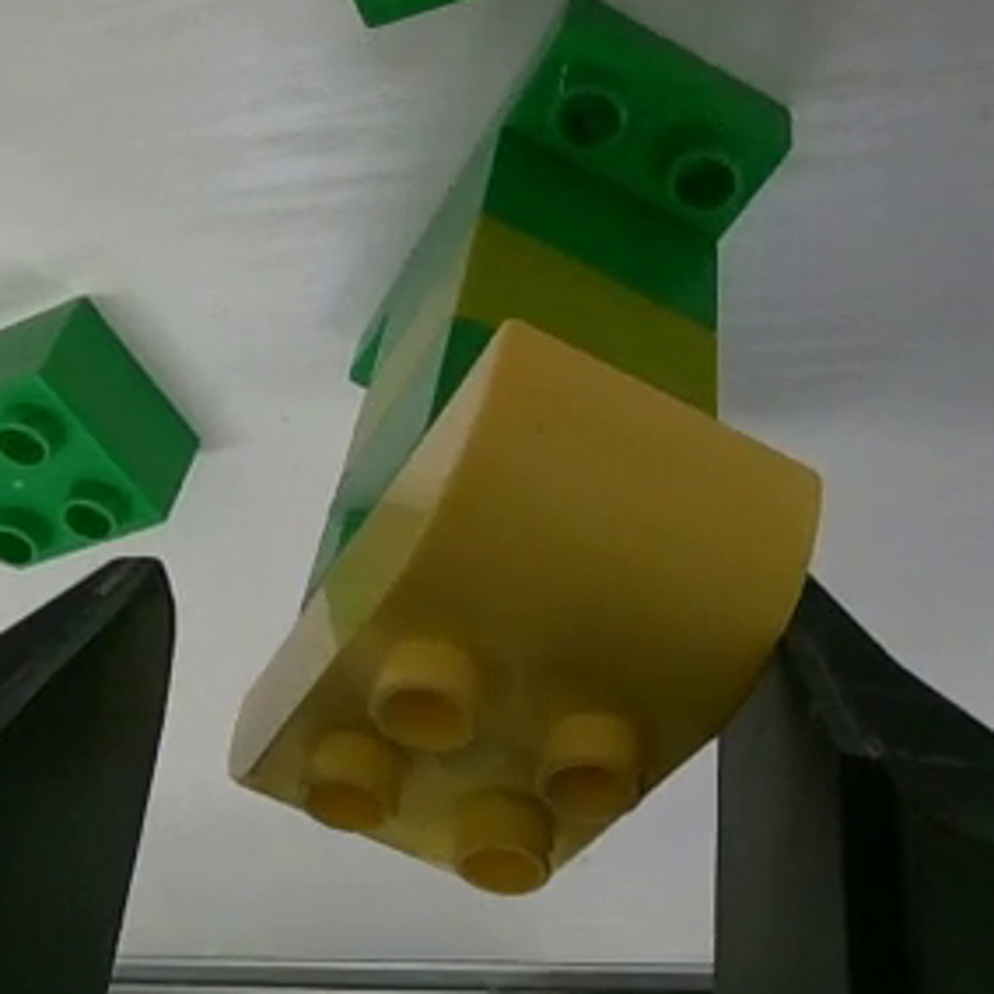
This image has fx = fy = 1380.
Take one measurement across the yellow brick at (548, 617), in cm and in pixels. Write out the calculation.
Physical size ≈ 5.0 cm
Endpoints: (395, 847), (689, 407)
Size in the image = √((689 - 395)² + (847 - 407)²) = 529 px
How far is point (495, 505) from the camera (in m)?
0.113
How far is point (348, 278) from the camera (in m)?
0.197
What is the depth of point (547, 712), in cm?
12.0
